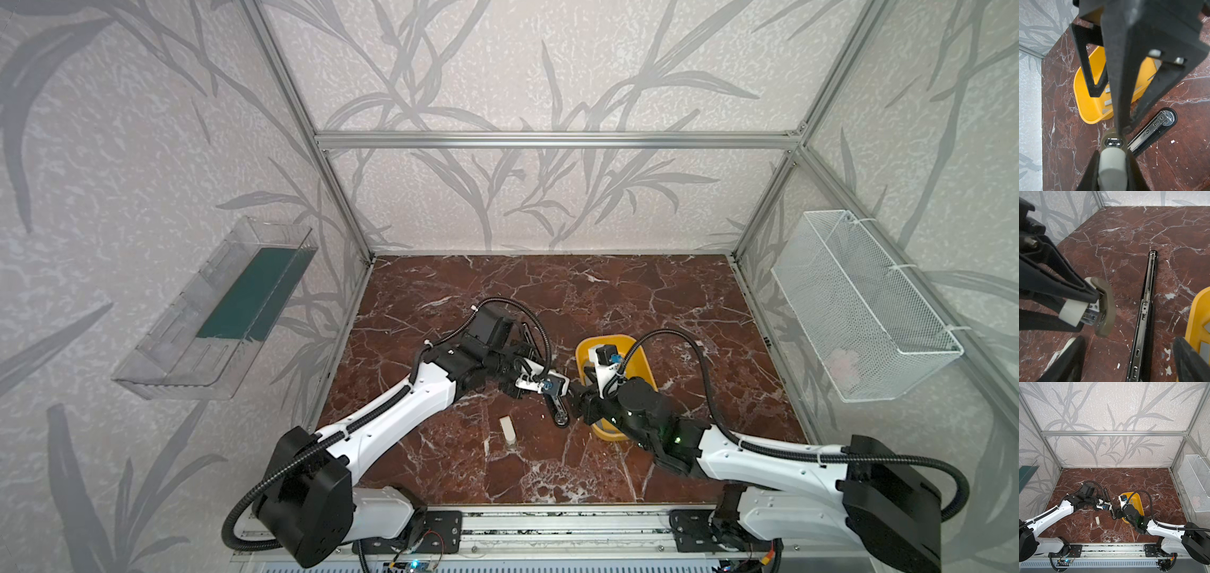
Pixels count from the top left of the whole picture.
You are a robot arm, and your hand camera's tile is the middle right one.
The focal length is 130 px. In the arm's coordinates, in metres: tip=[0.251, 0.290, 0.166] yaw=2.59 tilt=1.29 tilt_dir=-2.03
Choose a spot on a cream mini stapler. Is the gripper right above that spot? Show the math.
Cream mini stapler: pixel (1085, 311)
Where the gripper would land: (1156, 378)
Gap right in the image ≈ -0.031 m
Gap up in the image ≈ 0.022 m
Image right, in the arm's axes = (cos(yaw), sin(yaw)) = (cos(2.59), sin(2.59)) = (-0.852, 0.524)
Image up, in the arm's axes = (-sin(yaw), cos(yaw)) = (-0.524, -0.852)
Move = gap right · image right + gap up · image up = -0.031 · (-0.852, 0.524) + 0.022 · (-0.524, -0.852) = (0.015, -0.035) m
New position = tip + move = (0.251, 0.290) + (0.015, -0.035) = (0.266, 0.255) m
Distance to move = √(0.015² + (-0.035)²) = 0.038 m
Lined up (within 0.02 m)? 0.038 ≥ 0.02, so no
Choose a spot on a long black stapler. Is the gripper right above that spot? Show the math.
Long black stapler: pixel (1144, 311)
Where the gripper would land: (1156, 378)
Gap right in the image ≈ -0.003 m
Gap up in the image ≈ 0.091 m
Image right, in the arm's axes = (cos(yaw), sin(yaw)) = (cos(2.59), sin(2.59)) = (-0.852, 0.524)
Image up, in the arm's axes = (-sin(yaw), cos(yaw)) = (-0.524, -0.852)
Move = gap right · image right + gap up · image up = -0.003 · (-0.852, 0.524) + 0.091 · (-0.524, -0.852) = (-0.045, -0.079) m
New position = tip + move = (0.251, 0.290) + (-0.045, -0.079) = (0.206, 0.211) m
Distance to move = √((-0.045)² + (-0.079)²) = 0.091 m
Lined up (within 0.02 m)? 0.091 ≥ 0.02, so no
